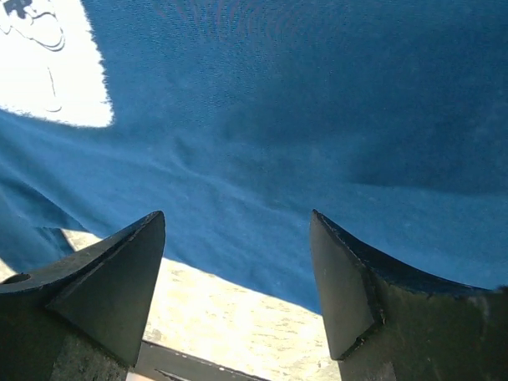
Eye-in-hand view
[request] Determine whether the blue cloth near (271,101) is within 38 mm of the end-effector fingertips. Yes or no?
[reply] No.
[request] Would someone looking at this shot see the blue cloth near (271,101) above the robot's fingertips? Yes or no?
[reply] Yes.
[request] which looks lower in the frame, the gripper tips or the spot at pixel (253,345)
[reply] The spot at pixel (253,345).
